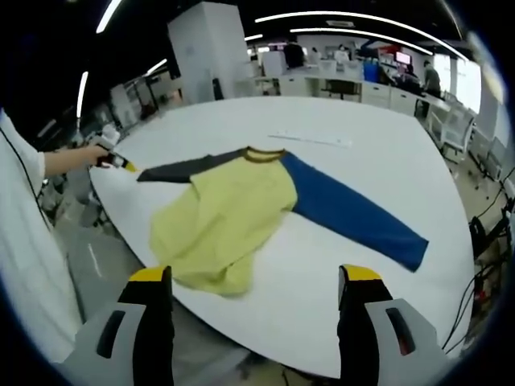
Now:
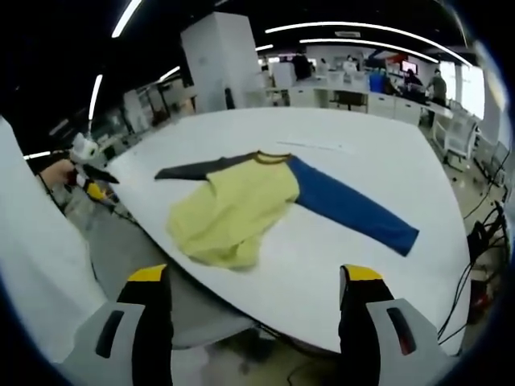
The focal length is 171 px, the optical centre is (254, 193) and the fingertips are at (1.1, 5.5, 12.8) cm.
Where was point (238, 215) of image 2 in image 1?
[227, 227]
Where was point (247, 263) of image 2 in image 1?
[238, 290]
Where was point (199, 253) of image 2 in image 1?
[184, 276]
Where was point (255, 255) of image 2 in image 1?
[247, 281]
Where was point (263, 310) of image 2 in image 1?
[257, 337]
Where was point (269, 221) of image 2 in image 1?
[262, 236]
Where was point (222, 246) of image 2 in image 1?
[210, 270]
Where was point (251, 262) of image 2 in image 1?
[243, 289]
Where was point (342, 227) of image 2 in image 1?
[345, 241]
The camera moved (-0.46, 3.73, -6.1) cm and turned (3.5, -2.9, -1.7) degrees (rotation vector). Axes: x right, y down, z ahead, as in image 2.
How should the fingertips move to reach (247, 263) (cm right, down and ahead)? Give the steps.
Same point in image 1: (238, 290)
Lens distortion: too large to triangulate
Depth by eye ≈ 29.7 cm
Right of the camera ≈ -1.3 cm
Down from the camera ≈ 12.9 cm
From the fingertips = (right, down, depth) - fingertips = (-1.3, 12.9, 29.7) - (1.1, 5.5, 12.8) = (-2.4, 7.4, 16.9) cm
Between the fingers? no
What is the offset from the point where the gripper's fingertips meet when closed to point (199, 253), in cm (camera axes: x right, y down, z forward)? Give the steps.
Same point in image 1: (184, 276)
Lens distortion: too large to triangulate
Depth by eye ≈ 33.2 cm
Right of the camera ≈ -11.7 cm
Down from the camera ≈ 12.7 cm
From the fingertips = (right, down, depth) - fingertips = (-11.7, 12.7, 33.2) - (1.1, 5.5, 12.8) = (-12.8, 7.2, 20.4) cm
Between the fingers? no
